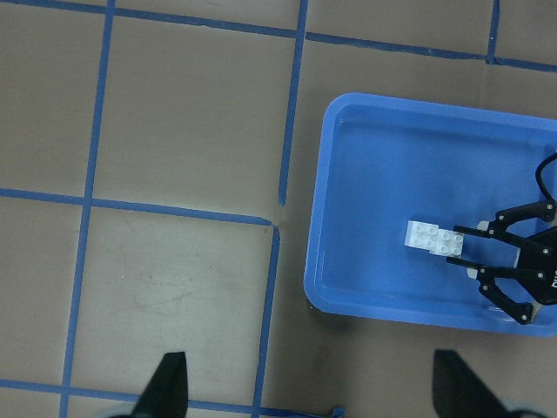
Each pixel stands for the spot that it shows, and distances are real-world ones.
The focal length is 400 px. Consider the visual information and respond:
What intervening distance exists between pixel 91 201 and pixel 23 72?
186 millimetres

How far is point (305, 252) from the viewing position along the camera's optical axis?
0.516m

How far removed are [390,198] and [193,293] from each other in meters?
0.279

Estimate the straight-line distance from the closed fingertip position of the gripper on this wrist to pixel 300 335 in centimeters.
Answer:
37.0

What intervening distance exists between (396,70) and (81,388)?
0.573 metres

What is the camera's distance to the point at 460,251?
0.498 meters

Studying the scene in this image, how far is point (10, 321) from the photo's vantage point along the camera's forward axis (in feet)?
1.668

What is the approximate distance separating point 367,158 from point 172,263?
283mm

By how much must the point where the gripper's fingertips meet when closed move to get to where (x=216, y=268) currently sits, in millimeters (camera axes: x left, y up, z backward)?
(96, -18, -353)

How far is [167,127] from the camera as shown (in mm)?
513

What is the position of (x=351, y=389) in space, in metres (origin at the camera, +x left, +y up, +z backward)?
(-0.088, -0.233, -0.517)

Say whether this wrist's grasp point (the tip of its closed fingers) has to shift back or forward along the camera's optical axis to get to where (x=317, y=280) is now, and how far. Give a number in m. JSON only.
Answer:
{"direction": "forward", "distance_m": 0.337}

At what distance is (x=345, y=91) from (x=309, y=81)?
0.160ft

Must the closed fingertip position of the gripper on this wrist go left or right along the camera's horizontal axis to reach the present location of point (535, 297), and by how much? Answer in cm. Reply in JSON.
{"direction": "right", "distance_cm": 25.7}

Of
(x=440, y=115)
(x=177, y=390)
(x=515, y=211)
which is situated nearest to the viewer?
(x=177, y=390)

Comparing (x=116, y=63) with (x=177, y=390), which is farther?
(x=116, y=63)

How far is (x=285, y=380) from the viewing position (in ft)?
1.691

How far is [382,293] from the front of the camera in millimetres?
516

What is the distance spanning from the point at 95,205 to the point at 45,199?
0.063 m

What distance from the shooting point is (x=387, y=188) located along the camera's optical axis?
51.6 centimetres

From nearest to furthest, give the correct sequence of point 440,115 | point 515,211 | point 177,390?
point 177,390 → point 515,211 → point 440,115

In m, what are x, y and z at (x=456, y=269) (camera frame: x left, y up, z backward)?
(-0.224, -0.079, -0.518)

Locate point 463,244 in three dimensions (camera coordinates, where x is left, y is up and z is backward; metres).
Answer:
(-0.233, -0.046, -0.518)

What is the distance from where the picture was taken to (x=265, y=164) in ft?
1.689

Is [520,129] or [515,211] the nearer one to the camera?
[515,211]

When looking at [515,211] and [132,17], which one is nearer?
[515,211]

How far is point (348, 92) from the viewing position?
1.695 ft
